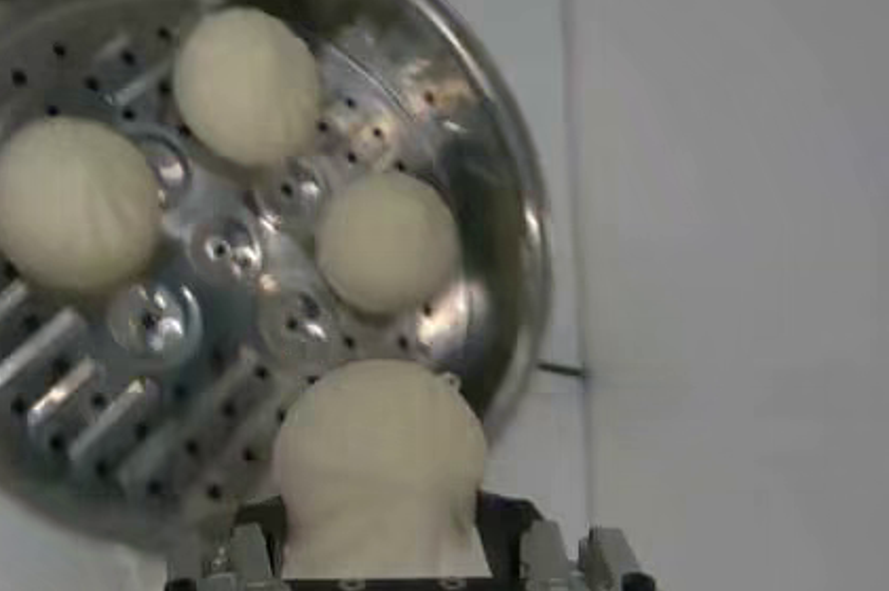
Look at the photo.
A gripper closing on the small round cream-white dough bun located at [248, 72] needs an opening of about 8 centimetres.
The camera is separated from the small round cream-white dough bun located at [248, 72] by 33 centimetres.
